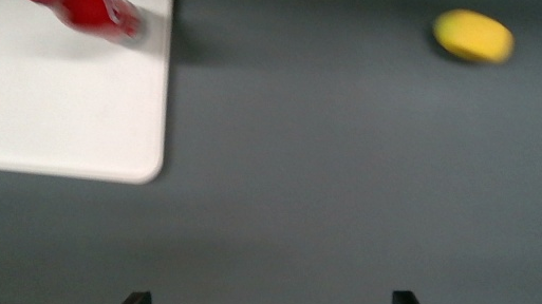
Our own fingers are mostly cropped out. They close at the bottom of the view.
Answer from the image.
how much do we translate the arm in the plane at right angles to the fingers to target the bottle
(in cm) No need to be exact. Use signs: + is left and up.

[+18, +17]

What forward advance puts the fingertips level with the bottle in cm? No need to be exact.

23

